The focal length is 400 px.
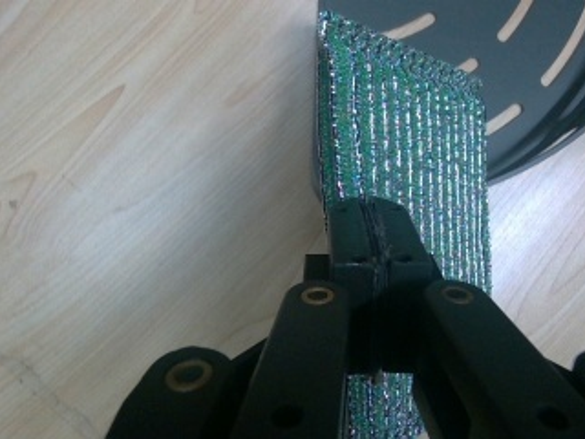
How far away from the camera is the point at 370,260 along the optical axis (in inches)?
3.23

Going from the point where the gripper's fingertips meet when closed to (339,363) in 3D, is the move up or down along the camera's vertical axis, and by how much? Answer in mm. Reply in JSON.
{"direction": "down", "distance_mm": 19}

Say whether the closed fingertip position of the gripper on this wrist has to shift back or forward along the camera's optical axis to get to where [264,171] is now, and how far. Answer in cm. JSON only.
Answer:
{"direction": "forward", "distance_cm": 13.1}

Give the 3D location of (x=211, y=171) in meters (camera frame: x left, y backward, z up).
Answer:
(0.048, -0.242, 0.029)

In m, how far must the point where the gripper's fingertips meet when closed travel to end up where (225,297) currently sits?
0.144

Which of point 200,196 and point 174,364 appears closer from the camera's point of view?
point 174,364

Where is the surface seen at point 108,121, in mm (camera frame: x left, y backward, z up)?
(108, -246, 58)

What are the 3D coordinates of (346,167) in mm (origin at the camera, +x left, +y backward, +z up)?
(-19, -134, 18)

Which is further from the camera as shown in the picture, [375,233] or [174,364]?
[375,233]

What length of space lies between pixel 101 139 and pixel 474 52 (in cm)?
23.6

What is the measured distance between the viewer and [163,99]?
9.69 inches

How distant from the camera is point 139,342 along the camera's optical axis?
234 mm

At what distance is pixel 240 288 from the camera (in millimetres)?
235

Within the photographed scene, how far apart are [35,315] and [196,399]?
0.741 ft

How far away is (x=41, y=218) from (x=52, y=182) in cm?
2.2

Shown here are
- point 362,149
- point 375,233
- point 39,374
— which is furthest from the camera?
point 39,374

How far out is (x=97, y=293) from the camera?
237mm

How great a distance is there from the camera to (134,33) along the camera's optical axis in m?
0.250

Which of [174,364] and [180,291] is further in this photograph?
[180,291]

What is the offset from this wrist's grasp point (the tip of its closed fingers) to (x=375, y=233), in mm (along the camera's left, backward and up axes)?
(0, 16, -1)

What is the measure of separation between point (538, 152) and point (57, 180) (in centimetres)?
28.6

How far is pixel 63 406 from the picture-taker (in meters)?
0.232

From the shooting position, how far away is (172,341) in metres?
0.234

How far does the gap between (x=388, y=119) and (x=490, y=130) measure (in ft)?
0.412

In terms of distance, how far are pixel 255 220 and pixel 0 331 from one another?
0.154 metres

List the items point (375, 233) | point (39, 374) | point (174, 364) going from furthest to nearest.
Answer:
point (39, 374)
point (375, 233)
point (174, 364)

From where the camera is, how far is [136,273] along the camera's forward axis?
9.34 inches
